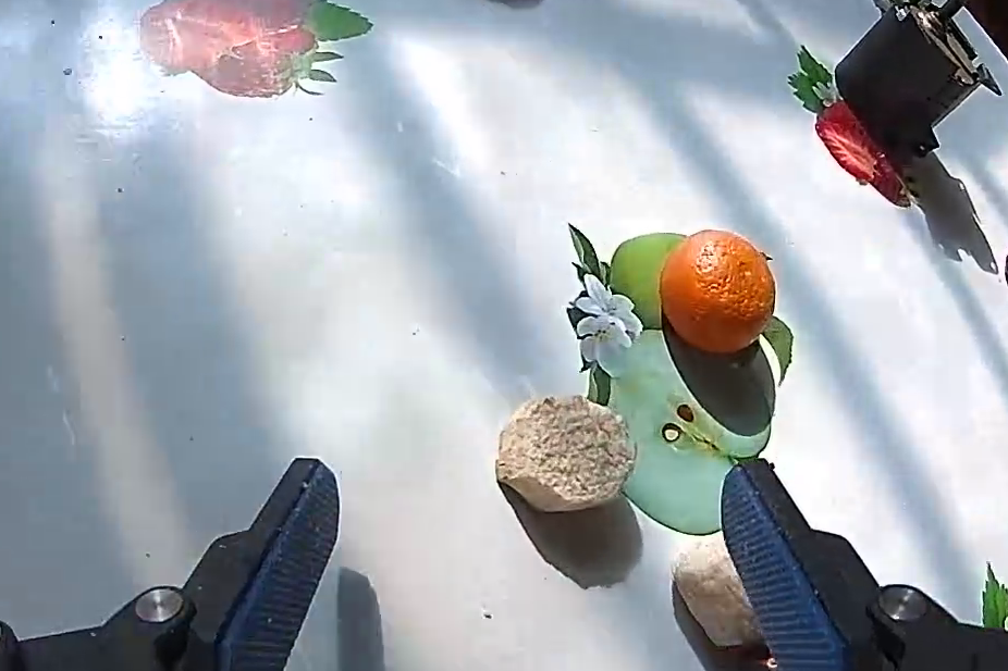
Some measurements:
<question>Suppose a robot must pull the dark cup, not push it, so it ends up further off-centre in the image. Which side of the dark cup should the gripper hold, right or left?
A. right
B. left</question>
<answer>A</answer>
<question>As a diptych made by cutting this image in two, which panel omits the dark cup, right or left?
A. right
B. left</question>
<answer>B</answer>
